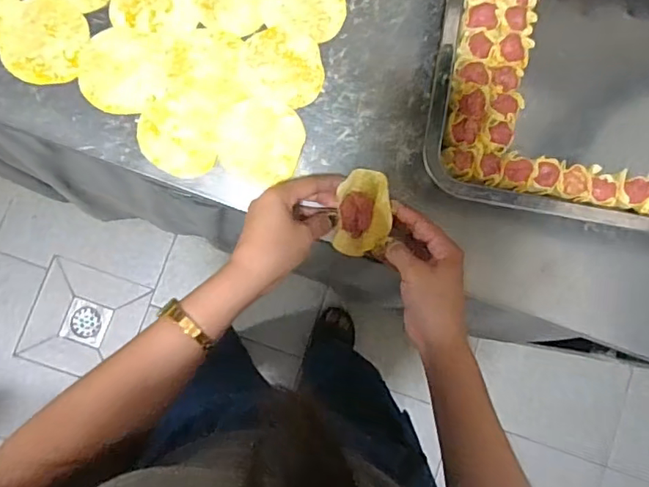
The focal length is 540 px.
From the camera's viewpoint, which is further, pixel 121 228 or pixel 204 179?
pixel 121 228

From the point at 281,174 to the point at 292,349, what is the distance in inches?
31.83

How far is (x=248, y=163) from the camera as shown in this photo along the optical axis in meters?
0.509

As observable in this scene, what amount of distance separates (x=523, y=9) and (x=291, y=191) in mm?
290

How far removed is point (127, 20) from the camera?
51.1 cm

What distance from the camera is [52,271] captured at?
124.4 cm

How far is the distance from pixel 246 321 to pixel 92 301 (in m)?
0.376

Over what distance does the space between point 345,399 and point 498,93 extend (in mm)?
923

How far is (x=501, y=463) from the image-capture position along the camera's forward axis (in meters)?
0.406

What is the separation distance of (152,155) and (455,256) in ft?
0.958

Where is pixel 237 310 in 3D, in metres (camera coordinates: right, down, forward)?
(-0.067, 0.051, 0.408)

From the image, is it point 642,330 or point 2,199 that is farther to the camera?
point 2,199

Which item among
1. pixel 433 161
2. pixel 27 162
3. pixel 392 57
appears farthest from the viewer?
pixel 27 162

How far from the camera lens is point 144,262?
1.295 m

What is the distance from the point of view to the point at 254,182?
51.2 centimetres

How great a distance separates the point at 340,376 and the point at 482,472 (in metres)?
0.889

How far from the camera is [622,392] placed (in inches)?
52.53

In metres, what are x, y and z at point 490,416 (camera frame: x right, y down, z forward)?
(0.128, 0.135, 0.422)

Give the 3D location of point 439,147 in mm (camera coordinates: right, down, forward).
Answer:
(104, -87, 489)

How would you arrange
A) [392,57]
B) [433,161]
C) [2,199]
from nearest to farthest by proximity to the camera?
[433,161] < [392,57] < [2,199]

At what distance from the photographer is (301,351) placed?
4.134 feet

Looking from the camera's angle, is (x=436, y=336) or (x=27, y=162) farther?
(x=27, y=162)

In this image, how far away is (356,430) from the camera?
127.1 centimetres
